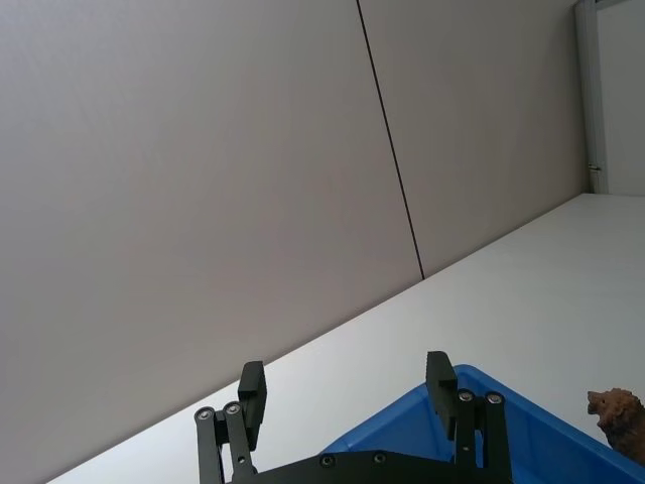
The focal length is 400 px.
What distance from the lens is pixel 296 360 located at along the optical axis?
532mm

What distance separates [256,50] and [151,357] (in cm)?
39.4

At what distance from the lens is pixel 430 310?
56.0 centimetres

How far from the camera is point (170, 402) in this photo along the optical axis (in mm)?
493

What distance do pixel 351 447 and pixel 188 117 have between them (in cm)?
38.3

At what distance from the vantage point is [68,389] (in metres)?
0.437

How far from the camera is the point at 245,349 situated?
1.738 ft

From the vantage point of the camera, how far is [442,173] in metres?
0.640

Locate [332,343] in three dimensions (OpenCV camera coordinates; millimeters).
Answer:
(11, 148, 548)

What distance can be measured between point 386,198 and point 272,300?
226 mm

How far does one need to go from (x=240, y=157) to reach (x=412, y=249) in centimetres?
30.7

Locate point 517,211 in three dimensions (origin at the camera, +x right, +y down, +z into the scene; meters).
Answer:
(0.359, -0.046, 0.733)

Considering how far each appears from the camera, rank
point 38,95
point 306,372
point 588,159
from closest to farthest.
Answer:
1. point 38,95
2. point 306,372
3. point 588,159

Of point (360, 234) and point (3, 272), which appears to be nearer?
point (3, 272)

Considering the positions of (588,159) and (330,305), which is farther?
(588,159)

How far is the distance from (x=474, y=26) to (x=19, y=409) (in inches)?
31.09

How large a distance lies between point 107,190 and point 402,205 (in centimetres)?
40.2

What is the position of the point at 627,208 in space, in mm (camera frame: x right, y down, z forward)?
(542, -50, 703)

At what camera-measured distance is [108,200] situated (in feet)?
1.424

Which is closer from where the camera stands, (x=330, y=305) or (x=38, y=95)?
(x=38, y=95)

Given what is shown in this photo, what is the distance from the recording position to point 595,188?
796mm

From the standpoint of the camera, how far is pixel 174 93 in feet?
1.480

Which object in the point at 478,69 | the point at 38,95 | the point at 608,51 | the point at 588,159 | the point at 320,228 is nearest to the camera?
the point at 38,95
